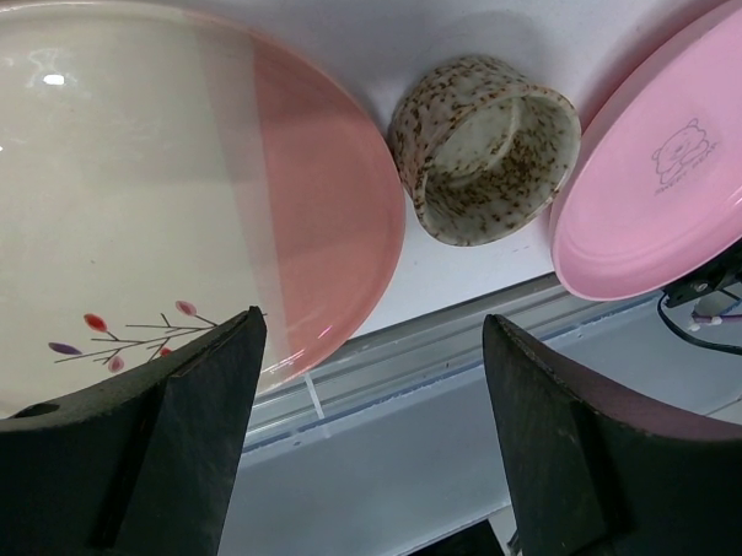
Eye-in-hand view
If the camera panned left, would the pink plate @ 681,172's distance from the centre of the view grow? yes
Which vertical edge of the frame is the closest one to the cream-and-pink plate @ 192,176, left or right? left
